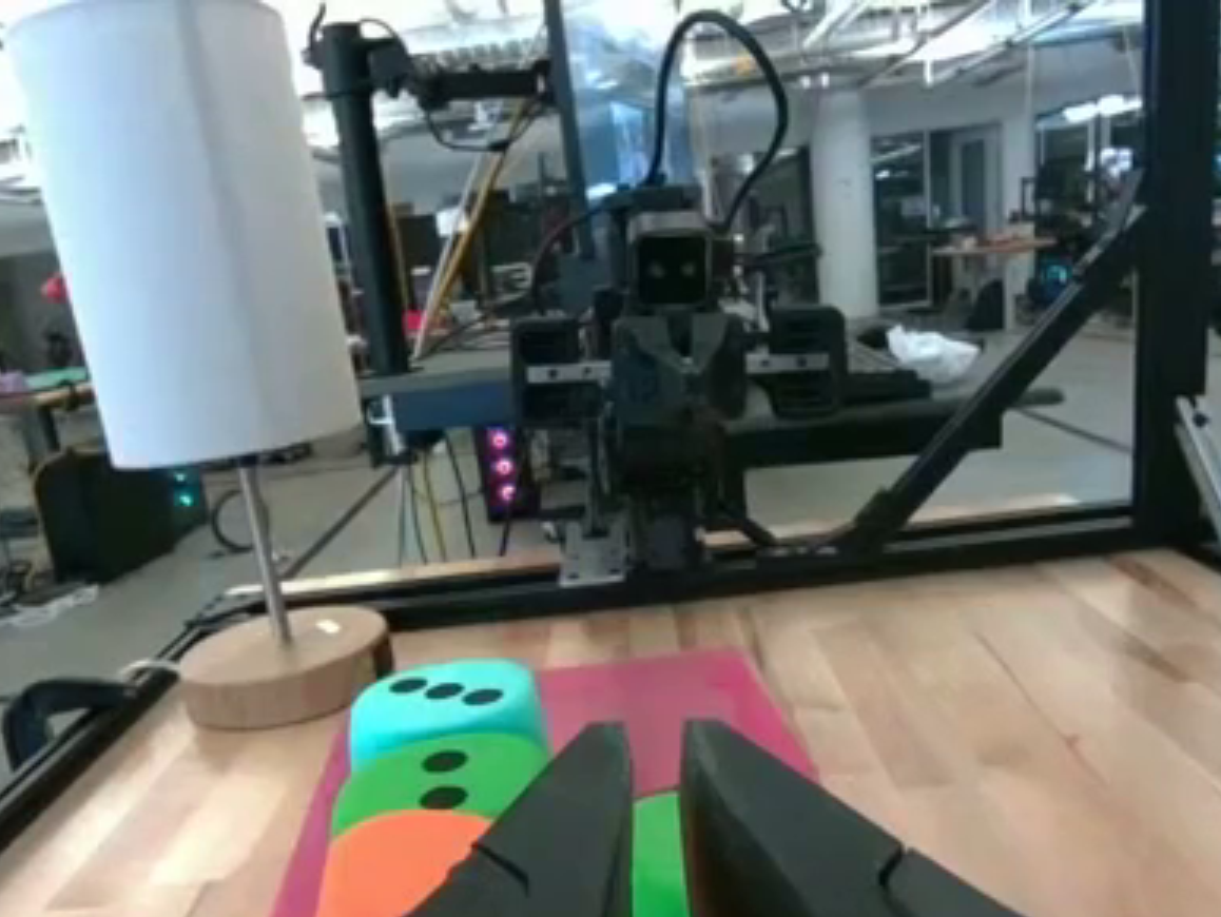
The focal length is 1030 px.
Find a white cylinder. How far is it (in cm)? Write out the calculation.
Position in the image: (185, 232)
Opposite edges: (92, 382), (341, 323)
Apparent span = √((341 − 92)² + (382 − 323)²) = 256 px
True span ≈ 14.7 cm
Depth = focal length × true span ÷ apparent span = 1030 × 14.7 ÷ 256 = 59.1 cm
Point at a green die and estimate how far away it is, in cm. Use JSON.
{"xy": [422, 788], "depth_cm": 32.9}
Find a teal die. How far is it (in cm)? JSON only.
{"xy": [444, 713], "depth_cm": 40.5}
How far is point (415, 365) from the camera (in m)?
1.27
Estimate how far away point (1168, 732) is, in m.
0.49
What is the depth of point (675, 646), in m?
0.68
